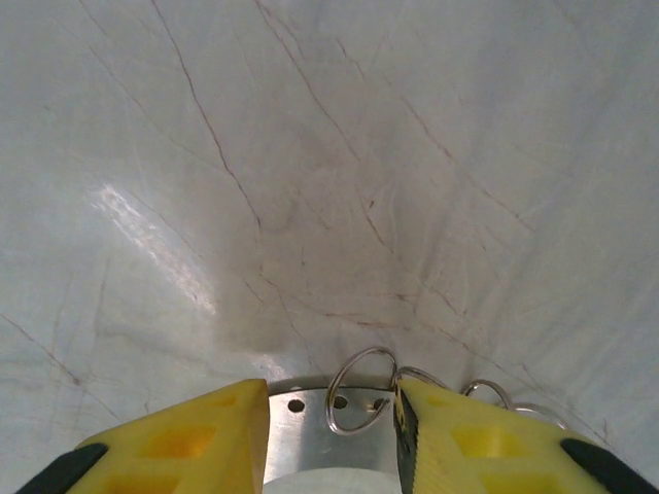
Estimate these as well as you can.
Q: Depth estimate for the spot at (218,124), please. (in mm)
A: ~87 millimeters
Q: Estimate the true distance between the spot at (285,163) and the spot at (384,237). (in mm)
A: ~28 millimeters
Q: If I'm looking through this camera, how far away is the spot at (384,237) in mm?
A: ~95 millimeters
